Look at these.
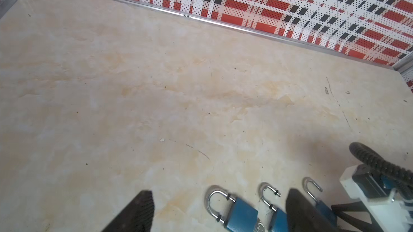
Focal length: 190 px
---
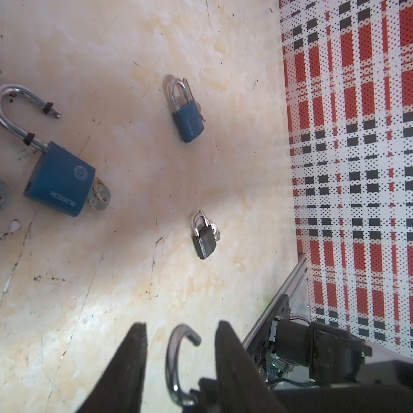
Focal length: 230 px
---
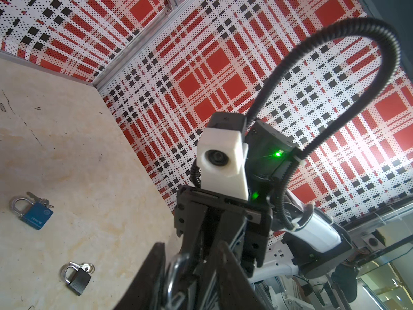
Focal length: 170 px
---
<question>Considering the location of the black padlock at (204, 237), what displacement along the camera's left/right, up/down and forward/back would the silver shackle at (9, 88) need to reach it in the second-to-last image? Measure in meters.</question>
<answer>right 0.135, then down 0.105, then forward 0.141</answer>
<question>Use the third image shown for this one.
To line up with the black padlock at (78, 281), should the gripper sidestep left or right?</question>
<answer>left</answer>
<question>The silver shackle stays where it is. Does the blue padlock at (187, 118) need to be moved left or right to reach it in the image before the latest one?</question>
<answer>left</answer>
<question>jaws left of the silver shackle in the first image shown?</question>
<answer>Yes</answer>
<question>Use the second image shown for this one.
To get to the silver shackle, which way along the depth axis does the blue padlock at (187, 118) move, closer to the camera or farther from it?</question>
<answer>closer</answer>
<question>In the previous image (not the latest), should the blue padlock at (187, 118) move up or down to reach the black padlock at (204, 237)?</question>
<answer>down</answer>
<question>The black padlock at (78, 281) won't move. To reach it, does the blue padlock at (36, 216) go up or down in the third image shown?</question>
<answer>down</answer>
